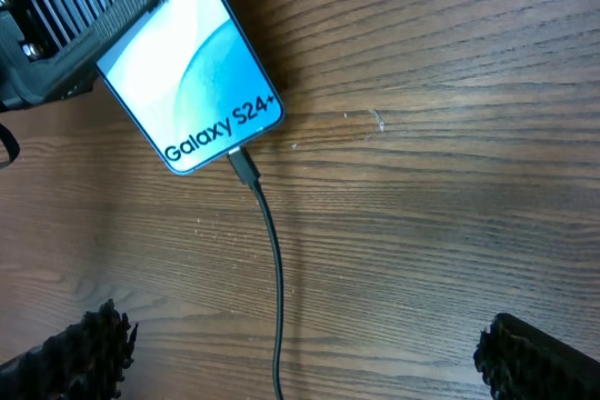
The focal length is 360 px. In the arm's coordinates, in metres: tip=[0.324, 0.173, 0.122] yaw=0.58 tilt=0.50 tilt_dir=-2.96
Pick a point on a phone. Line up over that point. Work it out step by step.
Phone: pixel (180, 68)
Spot straight below the gripper: (417, 210)
Error right in the picture ≈ -0.114 m
Error up in the picture ≈ 0.078 m
Picture right, in the arm's axes = (cos(yaw), sin(yaw)) = (cos(0.58), sin(0.58)) = (0.836, 0.548)
Picture up, in the arm's axes = (-sin(yaw), cos(yaw)) = (-0.548, 0.836)
Move = error right × picture right + error up × picture up = -0.114 × (0.836, 0.548) + 0.078 × (-0.548, 0.836) = (-0.138, 0.003) m
New position = tip + move = (0.324, 0.173) + (-0.138, 0.003) = (0.186, 0.176) m
Length of the move = √((-0.138)² + 0.003²) = 0.138 m
Lined up to begin with (within 0.02 m)? 0.138 ≥ 0.02, so no
